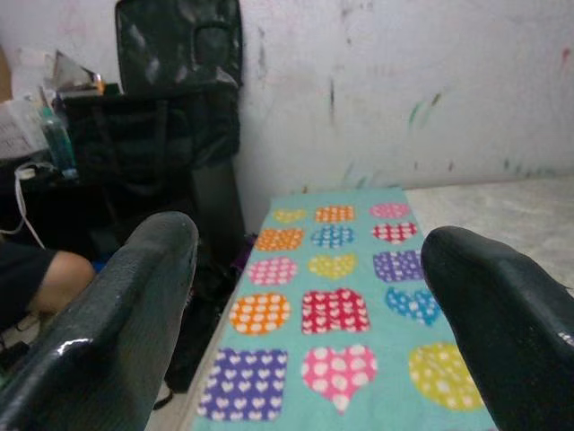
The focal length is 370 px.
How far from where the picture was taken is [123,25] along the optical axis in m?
1.29

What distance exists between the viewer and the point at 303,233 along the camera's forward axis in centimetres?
109.0

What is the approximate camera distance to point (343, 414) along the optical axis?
0.52 metres

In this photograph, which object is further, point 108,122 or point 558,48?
point 558,48

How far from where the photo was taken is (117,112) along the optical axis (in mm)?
1009

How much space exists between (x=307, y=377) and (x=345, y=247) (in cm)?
44.7

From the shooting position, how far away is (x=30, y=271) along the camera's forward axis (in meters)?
0.81

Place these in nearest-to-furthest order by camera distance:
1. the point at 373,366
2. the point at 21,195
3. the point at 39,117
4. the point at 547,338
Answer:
1. the point at 547,338
2. the point at 373,366
3. the point at 21,195
4. the point at 39,117

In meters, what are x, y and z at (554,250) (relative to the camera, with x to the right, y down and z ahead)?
(0.618, 0.082, 0.842)

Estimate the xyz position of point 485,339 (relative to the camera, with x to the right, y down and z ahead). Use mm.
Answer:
(40, 26, 74)

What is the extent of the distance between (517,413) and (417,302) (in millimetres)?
717

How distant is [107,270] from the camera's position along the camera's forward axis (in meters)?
0.07

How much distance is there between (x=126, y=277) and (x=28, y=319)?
3.254 ft

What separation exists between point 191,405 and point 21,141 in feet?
3.87

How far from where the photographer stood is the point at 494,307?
0.07 meters

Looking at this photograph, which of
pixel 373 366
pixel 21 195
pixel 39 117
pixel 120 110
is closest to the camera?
pixel 373 366

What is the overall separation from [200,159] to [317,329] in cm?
58.0

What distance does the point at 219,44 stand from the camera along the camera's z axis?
1249 mm

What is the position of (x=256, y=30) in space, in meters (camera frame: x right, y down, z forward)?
(-0.116, -0.641, 1.248)

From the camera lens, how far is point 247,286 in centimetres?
85.6

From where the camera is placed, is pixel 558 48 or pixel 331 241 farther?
pixel 558 48

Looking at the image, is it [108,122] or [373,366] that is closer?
[373,366]

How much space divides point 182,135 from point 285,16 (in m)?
0.58
